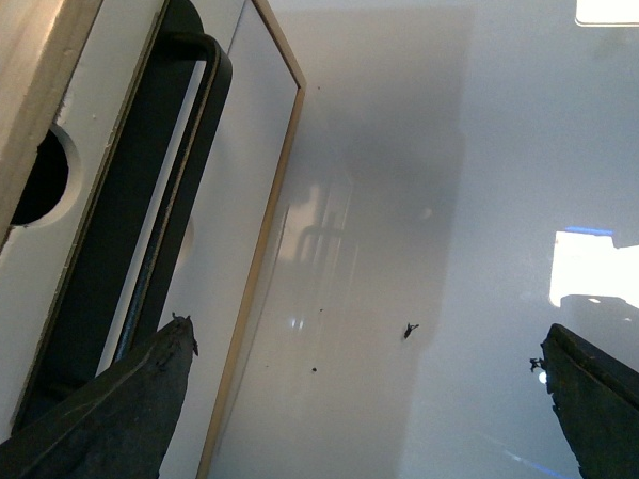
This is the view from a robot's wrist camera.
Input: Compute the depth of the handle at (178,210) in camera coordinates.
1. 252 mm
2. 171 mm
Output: 2
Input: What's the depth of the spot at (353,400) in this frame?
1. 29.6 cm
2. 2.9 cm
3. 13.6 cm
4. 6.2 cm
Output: 1
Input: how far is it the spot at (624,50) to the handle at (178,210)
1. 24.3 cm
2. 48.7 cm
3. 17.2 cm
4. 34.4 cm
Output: 4
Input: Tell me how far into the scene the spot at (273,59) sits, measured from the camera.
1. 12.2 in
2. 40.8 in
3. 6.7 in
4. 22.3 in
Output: 1
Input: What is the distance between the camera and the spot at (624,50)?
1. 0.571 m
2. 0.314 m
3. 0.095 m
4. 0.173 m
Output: 2
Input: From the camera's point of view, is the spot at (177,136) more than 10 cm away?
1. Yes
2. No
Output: 1
